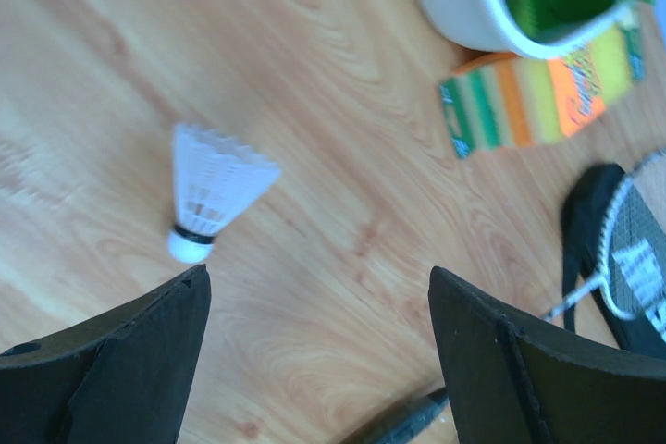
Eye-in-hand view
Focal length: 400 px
Operator: Would rotating the camera to the left push the racket handle located at (591, 284) further from the centre of view?
Robot: Yes
Operator: Using a depth slice that isolates whichever of the feathery white shuttlecock located at (224, 175) and the racket handle located at (591, 284) is nearer, would the slice contain the racket handle located at (591, 284)?
Robot: No
Operator: From the camera's perspective, is 'to the right of the feathery white shuttlecock located at (224, 175)' a wrong description of where the racket handle located at (591, 284) is?
Robot: No
Operator: If the feathery white shuttlecock located at (224, 175) and the racket handle located at (591, 284) were towed in a line straight toward the camera, would the feathery white shuttlecock located at (224, 175) be in front?
Robot: Yes
Operator: Suppose a robot must pull the feathery white shuttlecock located at (224, 175), not push it, so it lines up with the image centre. Which side of the feathery white shuttlecock located at (224, 175) should the gripper hold, left or right?
Robot: Right
